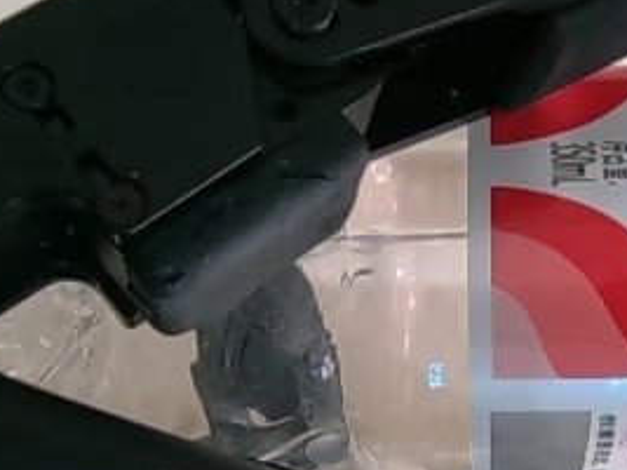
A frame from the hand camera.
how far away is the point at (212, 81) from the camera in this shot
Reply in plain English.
The distance from the camera to the point at (212, 81) is 3.1in.
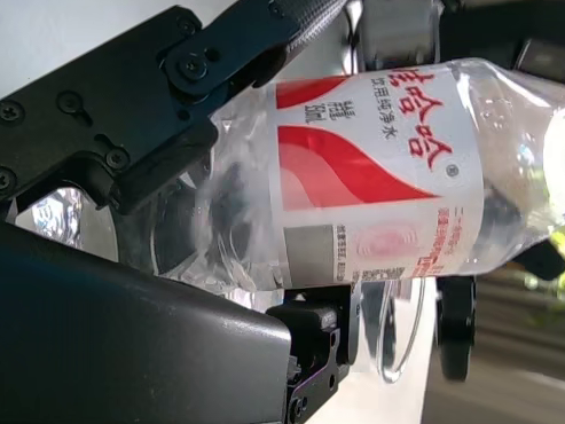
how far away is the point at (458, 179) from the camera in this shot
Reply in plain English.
The distance from the camera to the point at (458, 179) is 4.0in.
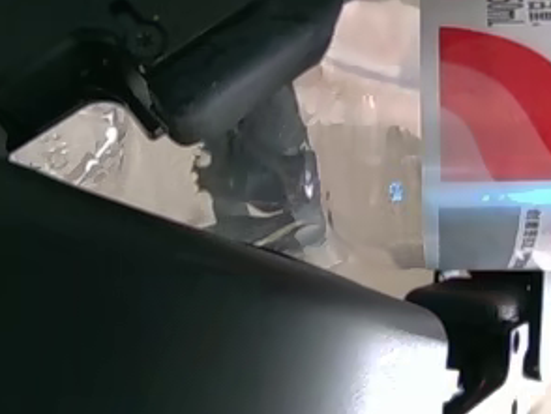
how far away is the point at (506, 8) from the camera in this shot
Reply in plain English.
The distance from the camera to the point at (506, 8) is 3.8in.
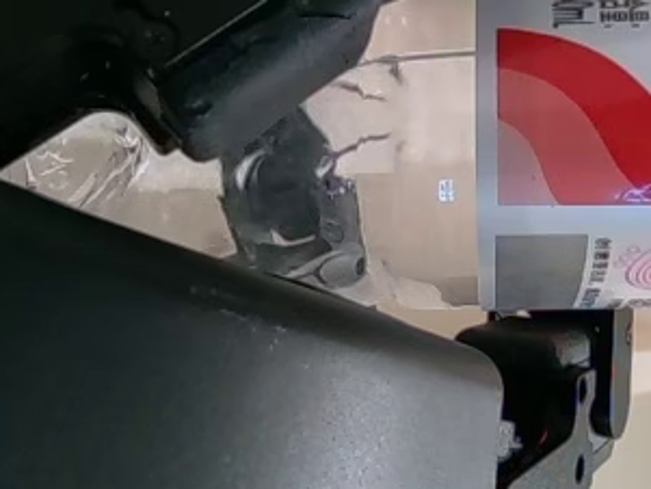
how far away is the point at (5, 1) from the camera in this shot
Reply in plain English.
The distance from the camera to the point at (5, 1) is 2.9in.
